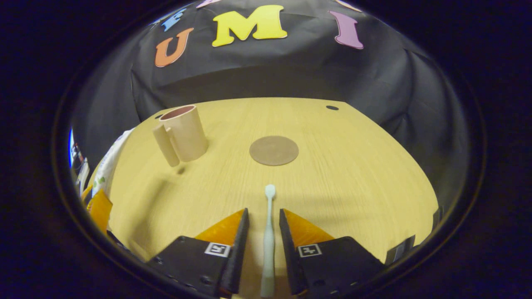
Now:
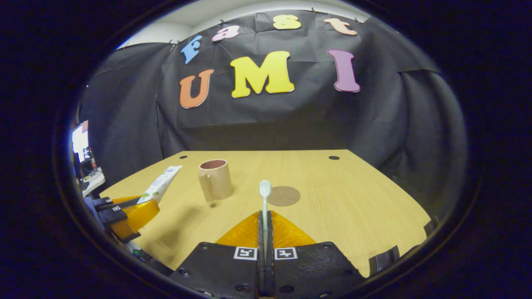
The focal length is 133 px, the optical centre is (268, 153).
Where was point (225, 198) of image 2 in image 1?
[197, 158]
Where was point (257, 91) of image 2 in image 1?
[243, 38]
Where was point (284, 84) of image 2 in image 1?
[275, 31]
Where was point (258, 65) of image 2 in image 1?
[245, 16]
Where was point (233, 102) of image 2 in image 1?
[213, 51]
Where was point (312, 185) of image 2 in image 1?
[312, 137]
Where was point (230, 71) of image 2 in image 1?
[212, 25]
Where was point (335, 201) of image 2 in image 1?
[344, 159]
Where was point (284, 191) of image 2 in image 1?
[276, 143]
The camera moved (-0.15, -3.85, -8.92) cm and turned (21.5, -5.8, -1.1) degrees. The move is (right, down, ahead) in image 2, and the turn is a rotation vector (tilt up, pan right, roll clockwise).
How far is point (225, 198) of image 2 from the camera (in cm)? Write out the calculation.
In image 1: (197, 158)
Lens distortion: too large to triangulate
Depth by eye ≈ 30.4 cm
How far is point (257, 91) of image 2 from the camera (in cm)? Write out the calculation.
In image 1: (243, 38)
Lens distortion: too large to triangulate
Depth by eye ≈ 64.6 cm
